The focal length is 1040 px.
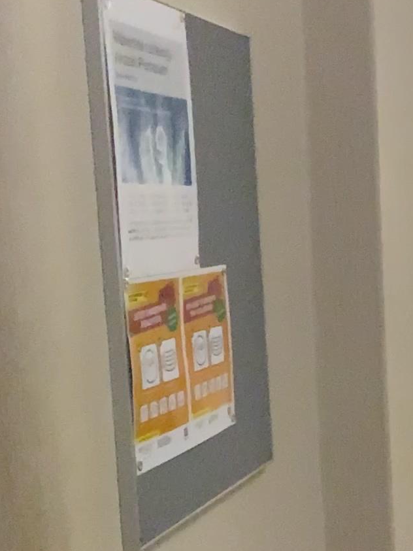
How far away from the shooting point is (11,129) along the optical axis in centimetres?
95

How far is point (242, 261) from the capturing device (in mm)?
1414

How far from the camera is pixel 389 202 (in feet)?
6.18

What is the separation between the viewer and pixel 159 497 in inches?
45.3

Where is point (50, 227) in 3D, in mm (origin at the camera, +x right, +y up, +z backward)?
(-148, 46, -990)

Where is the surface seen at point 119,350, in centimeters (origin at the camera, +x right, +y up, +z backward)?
(-9, -8, -108)

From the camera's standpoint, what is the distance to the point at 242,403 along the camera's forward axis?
1.38 metres

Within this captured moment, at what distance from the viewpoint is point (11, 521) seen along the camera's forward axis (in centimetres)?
96

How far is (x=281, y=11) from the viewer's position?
5.49 feet

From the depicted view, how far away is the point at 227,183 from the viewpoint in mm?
1382

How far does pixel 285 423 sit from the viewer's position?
5.33ft
